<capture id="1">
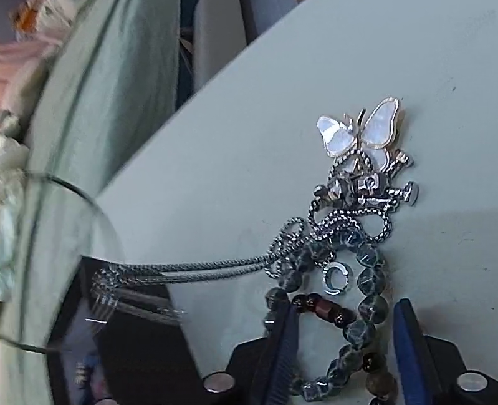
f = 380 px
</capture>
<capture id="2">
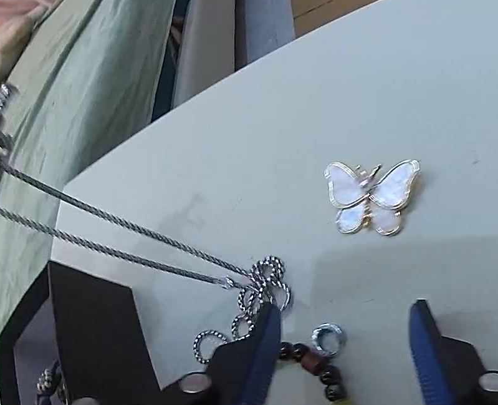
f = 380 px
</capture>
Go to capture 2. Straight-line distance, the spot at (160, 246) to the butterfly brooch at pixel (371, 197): 13.0 centimetres.
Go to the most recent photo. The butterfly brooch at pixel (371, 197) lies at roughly 14.7 centimetres from the camera.
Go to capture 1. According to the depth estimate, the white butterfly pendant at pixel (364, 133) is 15.1 centimetres from the camera.
